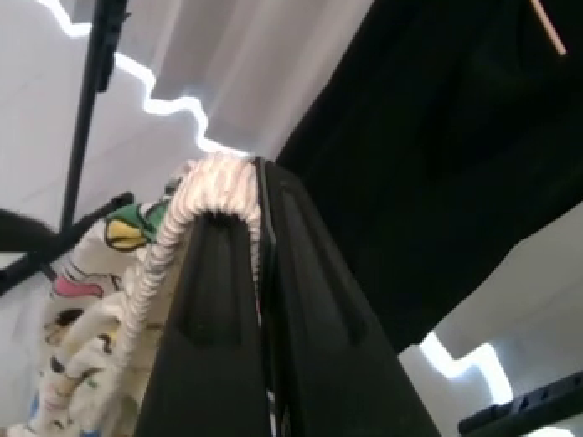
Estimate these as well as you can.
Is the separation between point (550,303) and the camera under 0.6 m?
no
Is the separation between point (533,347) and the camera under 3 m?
yes
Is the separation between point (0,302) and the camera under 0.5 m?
no
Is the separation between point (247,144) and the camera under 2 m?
yes
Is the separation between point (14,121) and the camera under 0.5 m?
no
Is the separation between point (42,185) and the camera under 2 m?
yes
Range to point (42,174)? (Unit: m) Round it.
1.2 m
